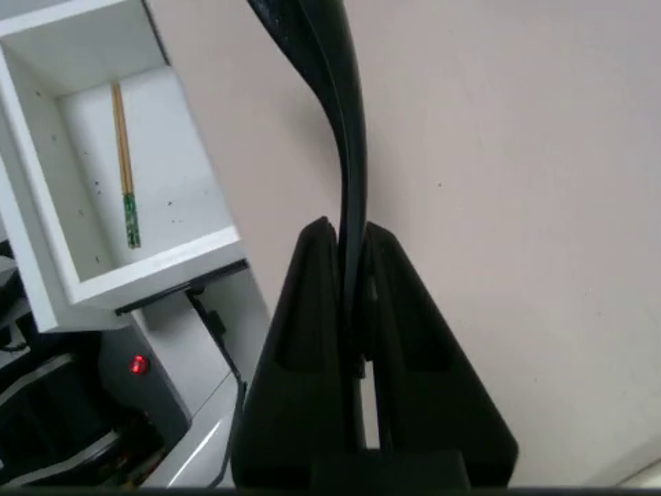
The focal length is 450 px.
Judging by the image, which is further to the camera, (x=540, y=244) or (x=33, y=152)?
(x=33, y=152)

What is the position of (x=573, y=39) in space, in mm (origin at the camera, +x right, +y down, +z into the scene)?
(116, -100, 217)

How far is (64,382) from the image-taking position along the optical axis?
69.4 cm

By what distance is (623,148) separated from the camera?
0.21 meters

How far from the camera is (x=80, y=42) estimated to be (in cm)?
52.3

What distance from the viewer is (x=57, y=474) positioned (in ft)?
2.23

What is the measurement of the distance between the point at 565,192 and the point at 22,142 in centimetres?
50.3

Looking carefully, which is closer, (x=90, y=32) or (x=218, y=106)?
(x=218, y=106)

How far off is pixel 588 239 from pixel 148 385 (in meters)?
0.67

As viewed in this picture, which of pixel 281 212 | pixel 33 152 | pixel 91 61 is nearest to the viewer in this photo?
pixel 281 212

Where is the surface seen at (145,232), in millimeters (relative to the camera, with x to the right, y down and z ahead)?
(-245, -21, 583)

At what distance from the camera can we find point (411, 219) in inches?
7.58

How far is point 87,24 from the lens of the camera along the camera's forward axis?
0.50 m

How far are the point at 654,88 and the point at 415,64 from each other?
118 millimetres

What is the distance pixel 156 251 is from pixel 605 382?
1.713ft

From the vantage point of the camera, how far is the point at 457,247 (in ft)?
0.63

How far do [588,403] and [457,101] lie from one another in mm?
141

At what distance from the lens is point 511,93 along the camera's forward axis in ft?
0.68

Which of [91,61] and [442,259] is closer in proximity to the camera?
[442,259]

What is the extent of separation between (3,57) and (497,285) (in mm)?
551

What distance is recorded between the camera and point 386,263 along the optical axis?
10.5 centimetres

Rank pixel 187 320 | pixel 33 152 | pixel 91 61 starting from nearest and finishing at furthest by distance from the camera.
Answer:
pixel 33 152, pixel 91 61, pixel 187 320

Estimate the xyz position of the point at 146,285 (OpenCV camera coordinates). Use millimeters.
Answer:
(-207, 43, 497)
